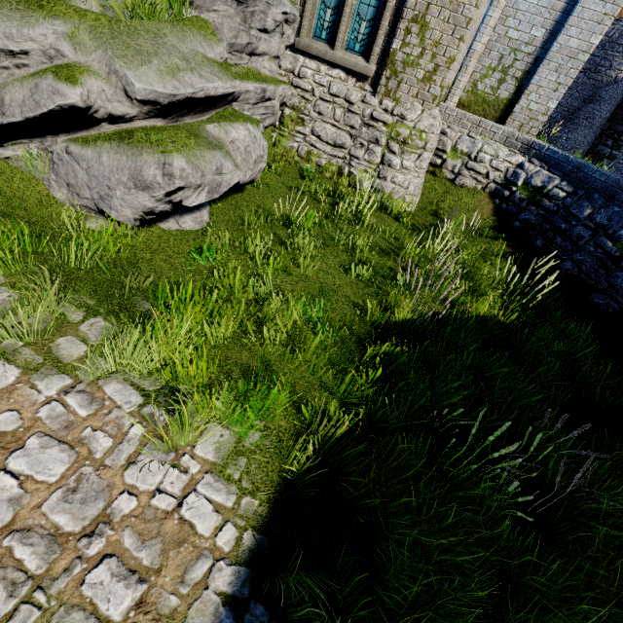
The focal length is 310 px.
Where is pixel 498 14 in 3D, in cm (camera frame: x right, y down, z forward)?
(524, -832, 871)

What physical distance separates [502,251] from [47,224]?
386 inches

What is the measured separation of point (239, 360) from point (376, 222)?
5264 mm

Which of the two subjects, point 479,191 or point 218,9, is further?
point 479,191

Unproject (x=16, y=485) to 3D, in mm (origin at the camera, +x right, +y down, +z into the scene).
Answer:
(-2251, 1324, 2373)

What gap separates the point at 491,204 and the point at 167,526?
405 inches

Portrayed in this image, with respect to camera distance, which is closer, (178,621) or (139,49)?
(178,621)

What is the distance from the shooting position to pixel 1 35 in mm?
3750

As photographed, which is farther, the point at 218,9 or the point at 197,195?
the point at 218,9

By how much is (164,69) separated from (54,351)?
387 cm

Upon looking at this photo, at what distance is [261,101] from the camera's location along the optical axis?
24.6 ft

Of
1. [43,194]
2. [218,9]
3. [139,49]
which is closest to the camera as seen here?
[139,49]

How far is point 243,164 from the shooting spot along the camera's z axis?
18.9 feet

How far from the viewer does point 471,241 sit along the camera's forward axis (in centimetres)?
873

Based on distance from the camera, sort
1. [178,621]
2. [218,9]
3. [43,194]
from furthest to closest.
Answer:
1. [218,9]
2. [43,194]
3. [178,621]

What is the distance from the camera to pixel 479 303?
19.8 ft

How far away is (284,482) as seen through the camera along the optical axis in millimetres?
3025

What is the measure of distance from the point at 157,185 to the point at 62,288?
1.82 metres

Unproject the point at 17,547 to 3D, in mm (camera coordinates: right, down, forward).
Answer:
(-2038, 1634, 2156)

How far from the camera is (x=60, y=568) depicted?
2156mm

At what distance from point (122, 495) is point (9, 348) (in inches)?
73.3

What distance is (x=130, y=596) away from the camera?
2.18 meters

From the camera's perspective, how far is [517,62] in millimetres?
9188
